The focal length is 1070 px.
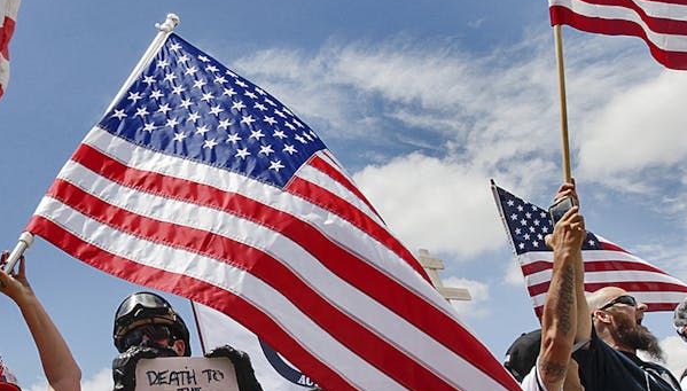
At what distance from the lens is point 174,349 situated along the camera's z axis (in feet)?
17.2

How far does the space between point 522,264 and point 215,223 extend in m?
5.61

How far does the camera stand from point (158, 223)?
5.12 metres

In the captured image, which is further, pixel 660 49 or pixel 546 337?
pixel 660 49

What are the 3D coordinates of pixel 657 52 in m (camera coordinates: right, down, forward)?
(1.85, -0.86, 6.88)

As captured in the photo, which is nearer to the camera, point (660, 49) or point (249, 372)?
point (249, 372)

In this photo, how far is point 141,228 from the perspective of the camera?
201 inches

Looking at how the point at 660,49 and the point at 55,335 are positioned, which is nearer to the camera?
the point at 55,335

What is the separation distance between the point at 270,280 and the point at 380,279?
0.54 meters

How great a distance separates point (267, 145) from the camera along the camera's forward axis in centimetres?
539

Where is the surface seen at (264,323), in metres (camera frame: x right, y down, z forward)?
(-0.36, 0.58, 4.85)

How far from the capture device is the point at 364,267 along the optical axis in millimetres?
5170

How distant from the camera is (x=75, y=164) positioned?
520 cm

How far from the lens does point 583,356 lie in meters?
5.77

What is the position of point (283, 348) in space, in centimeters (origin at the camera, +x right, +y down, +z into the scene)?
(-27, 69, 483)

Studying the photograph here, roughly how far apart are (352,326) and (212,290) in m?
0.68

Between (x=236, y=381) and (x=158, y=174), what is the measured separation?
43.1 inches

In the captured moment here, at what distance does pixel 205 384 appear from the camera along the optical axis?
5.10m

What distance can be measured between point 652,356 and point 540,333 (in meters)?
1.04

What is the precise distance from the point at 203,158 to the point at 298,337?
1.07 metres

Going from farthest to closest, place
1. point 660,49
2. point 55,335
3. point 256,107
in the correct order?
point 660,49, point 256,107, point 55,335

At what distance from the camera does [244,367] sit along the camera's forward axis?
17.3ft

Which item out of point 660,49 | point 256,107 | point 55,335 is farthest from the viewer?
point 660,49
